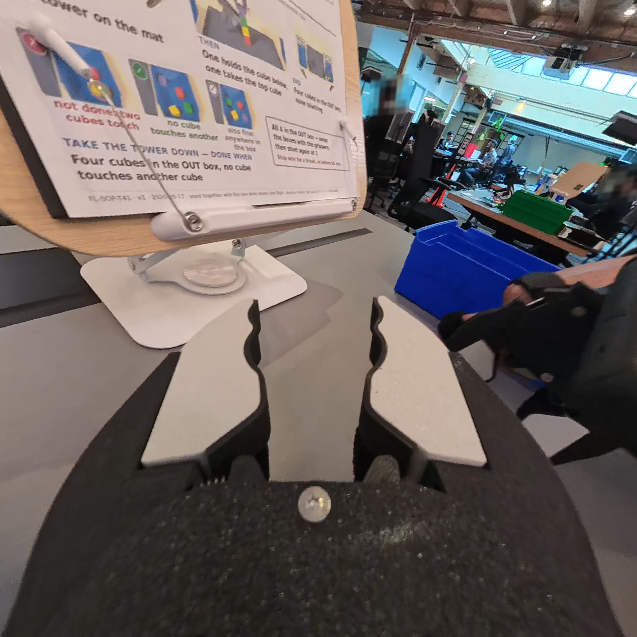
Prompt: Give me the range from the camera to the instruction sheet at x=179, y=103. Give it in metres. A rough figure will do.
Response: Approximately 0.16 metres.

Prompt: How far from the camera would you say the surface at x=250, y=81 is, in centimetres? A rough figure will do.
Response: It's about 20 centimetres away.

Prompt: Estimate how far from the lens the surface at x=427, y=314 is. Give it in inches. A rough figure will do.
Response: The surface at x=427, y=314 sits about 17 inches away.

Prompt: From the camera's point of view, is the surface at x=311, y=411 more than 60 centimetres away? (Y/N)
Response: N

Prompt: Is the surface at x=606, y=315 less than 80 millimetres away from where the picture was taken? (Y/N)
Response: N

